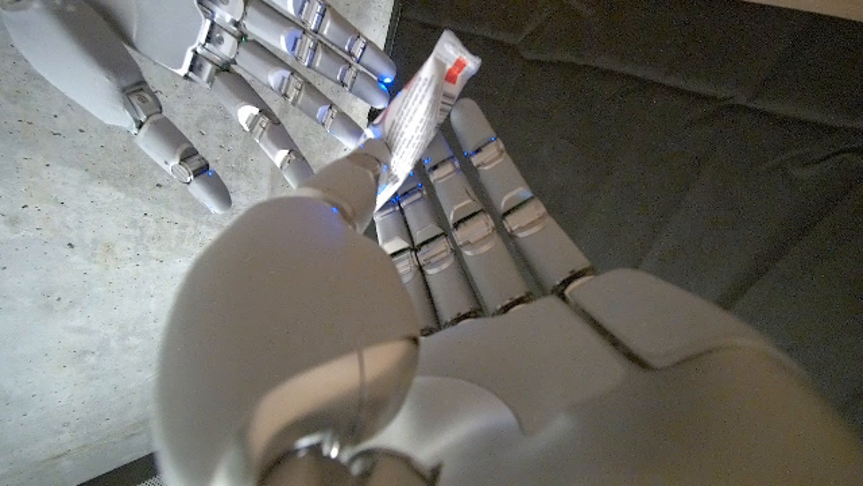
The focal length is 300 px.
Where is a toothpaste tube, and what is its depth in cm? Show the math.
Position in the image: (406, 126)
Edge pixels: (390, 104), (434, 133)
Size in the image = √((434 − 390)² + (133 − 104)²) = 53 px
Real size ≈ 2.2 cm
Depth = focal length × real size / size in the image = 300 × 2.2 / 53 = 12.5 cm
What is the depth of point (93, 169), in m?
0.556
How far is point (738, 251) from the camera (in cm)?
33.3
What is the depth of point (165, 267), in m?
0.732
